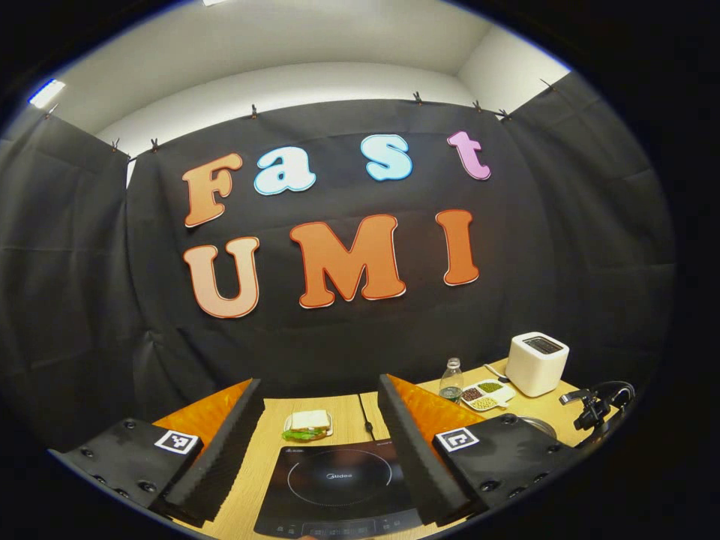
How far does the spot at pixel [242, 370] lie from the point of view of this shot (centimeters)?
About 72.0 centimeters from the camera.

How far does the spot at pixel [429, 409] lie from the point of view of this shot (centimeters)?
The depth is 9.5 centimeters.

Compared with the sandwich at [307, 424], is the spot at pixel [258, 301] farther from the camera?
yes

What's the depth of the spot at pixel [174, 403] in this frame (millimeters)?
578 millimeters, roughly.

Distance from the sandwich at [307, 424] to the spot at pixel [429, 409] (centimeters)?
That's roughly 56.5 centimeters.

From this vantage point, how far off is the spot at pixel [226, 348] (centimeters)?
71.1 centimeters from the camera.

